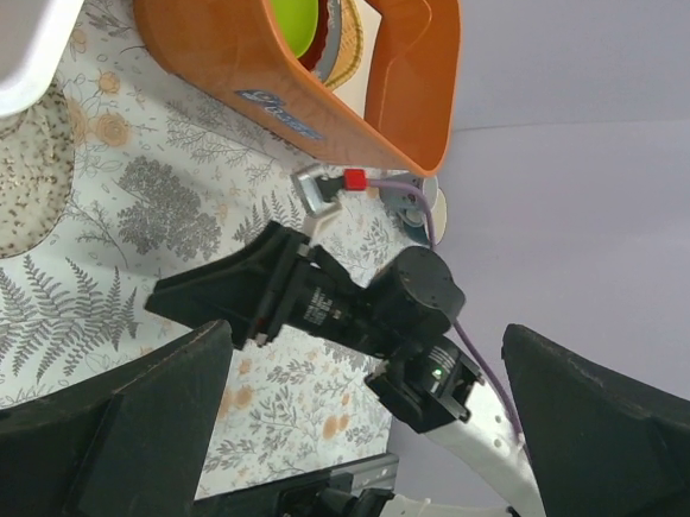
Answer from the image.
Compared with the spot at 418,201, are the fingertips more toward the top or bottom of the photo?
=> Bottom.
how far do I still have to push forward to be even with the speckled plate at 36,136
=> Approximately 21.9 centimeters.
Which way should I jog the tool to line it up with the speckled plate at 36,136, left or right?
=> Left.
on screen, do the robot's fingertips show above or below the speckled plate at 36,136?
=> Below.
